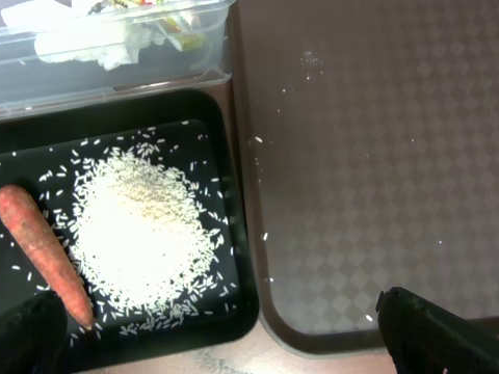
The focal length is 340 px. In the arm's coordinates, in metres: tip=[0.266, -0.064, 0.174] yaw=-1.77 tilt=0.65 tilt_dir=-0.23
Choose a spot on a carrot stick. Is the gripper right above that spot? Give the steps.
Carrot stick: at (42, 255)
Where the gripper would land: (212, 272)
Error right in the image ≈ -0.127 m
Error up in the image ≈ 0.013 m
Image right, in the arm's axes = (cos(yaw), sin(yaw)) = (cos(-1.77), sin(-1.77)) = (-0.198, -0.980)
Image up, in the arm's axes = (-sin(yaw), cos(yaw)) = (0.980, -0.198)
Move = error right × image right + error up × image up = -0.127 × (-0.198, -0.980) + 0.013 × (0.980, -0.198) = (0.038, 0.122) m
Goal = tip + move = (0.266, -0.064) + (0.038, 0.122) = (0.304, 0.058) m
Length of the move = √(0.038² + 0.122²) = 0.128 m
Lined up (within 0.02 m)? 0.128 ≥ 0.02, so no
